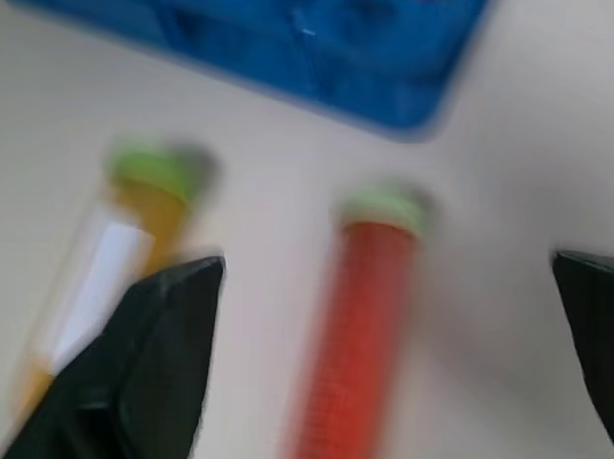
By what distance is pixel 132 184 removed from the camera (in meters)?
0.204

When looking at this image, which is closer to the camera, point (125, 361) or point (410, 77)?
point (125, 361)

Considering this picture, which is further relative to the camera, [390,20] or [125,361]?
[390,20]

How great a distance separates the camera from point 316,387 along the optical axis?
6.82 inches

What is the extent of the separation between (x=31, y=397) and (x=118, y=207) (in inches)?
2.85

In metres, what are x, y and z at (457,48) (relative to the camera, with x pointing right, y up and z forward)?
(0.068, 0.082, 0.239)

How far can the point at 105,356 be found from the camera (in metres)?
0.067

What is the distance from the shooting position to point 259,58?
9.28 inches

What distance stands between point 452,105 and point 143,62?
0.147m

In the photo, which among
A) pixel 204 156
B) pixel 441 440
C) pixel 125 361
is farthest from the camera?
pixel 204 156

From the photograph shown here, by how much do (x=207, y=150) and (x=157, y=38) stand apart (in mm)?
61

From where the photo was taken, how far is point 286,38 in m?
0.210

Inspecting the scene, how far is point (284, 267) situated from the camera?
0.685 feet

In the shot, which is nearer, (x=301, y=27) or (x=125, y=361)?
(x=125, y=361)

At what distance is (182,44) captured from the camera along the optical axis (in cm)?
24.7

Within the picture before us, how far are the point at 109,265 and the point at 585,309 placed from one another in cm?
15.7

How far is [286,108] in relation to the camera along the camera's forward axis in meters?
0.241

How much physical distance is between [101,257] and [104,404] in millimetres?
141

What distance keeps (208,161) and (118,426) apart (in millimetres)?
180

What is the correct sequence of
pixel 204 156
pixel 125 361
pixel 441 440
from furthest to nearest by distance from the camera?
pixel 204 156 > pixel 441 440 > pixel 125 361

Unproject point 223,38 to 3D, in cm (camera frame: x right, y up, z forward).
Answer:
(-3.6, 8.4, 23.8)

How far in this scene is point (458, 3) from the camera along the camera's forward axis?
20.0cm

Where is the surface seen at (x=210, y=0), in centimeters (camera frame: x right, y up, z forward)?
(-3.8, 9.0, 21.5)
